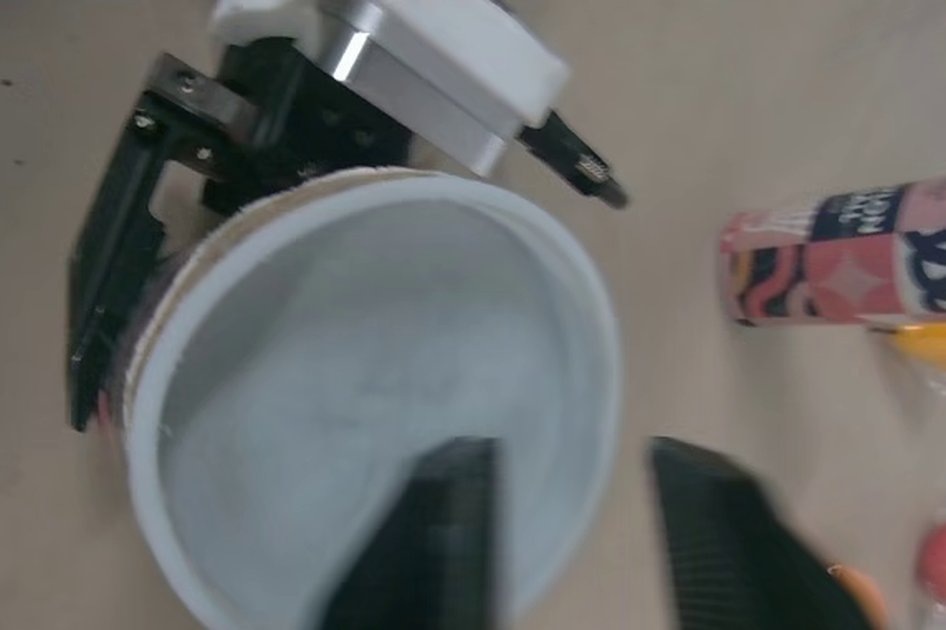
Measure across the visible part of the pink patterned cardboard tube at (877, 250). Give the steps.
True span ≈ 6.0 cm
Endpoints: (876, 188), (880, 321)
Apparent span = √((880 − 876)² + (321 − 188)²) = 133 px
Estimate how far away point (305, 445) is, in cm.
11.3
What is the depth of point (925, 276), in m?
0.270
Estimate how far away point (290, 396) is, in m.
0.111
